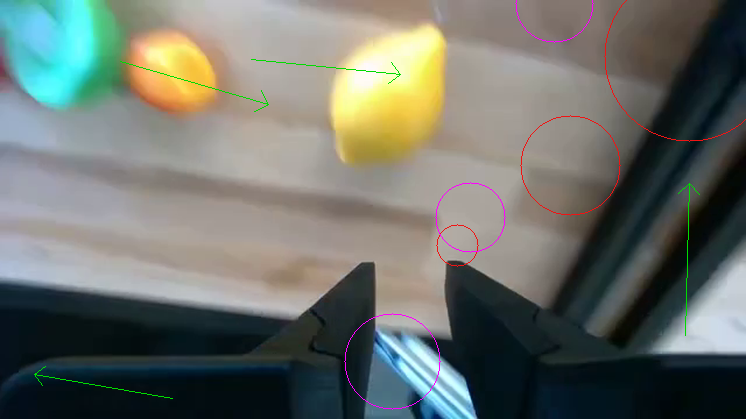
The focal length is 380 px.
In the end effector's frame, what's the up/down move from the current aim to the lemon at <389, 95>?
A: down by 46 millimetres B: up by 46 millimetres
B
